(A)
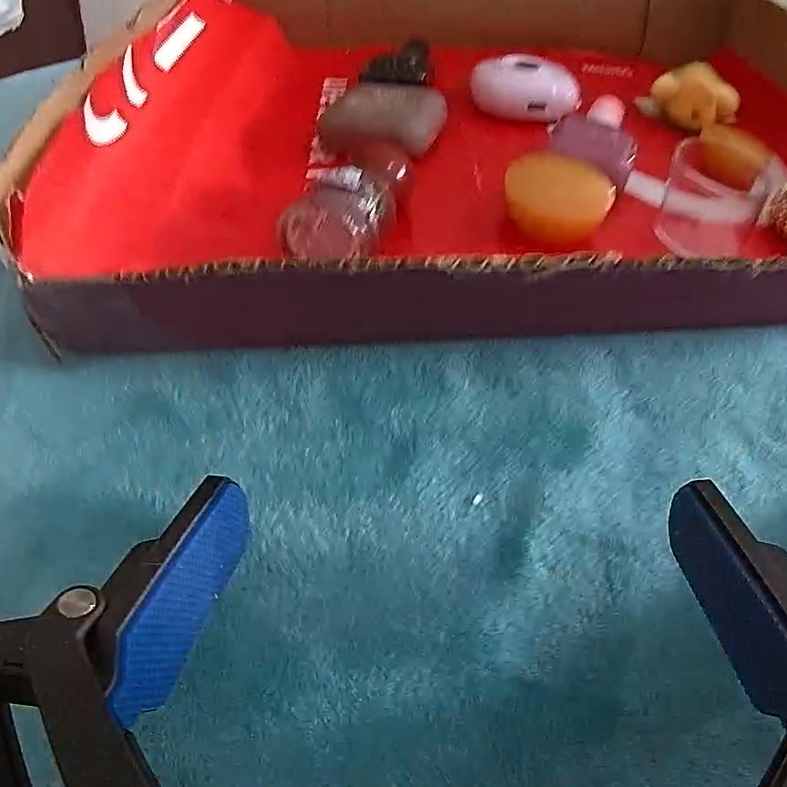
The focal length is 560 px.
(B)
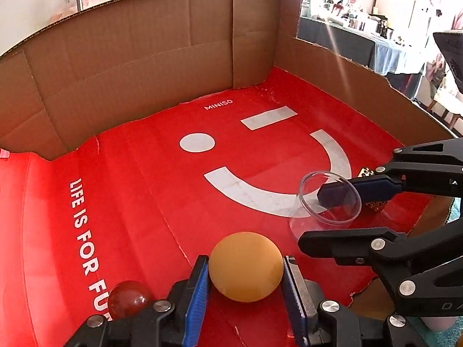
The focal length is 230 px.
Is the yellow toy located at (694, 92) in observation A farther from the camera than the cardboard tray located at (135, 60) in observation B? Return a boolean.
True
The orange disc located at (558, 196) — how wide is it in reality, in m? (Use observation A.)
Around 0.038 metres
